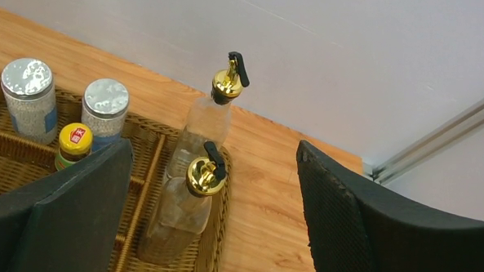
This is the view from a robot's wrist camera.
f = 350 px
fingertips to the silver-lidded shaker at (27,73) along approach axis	22.4 centimetres
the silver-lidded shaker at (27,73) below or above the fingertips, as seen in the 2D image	above
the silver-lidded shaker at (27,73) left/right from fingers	left 23.9 centimetres
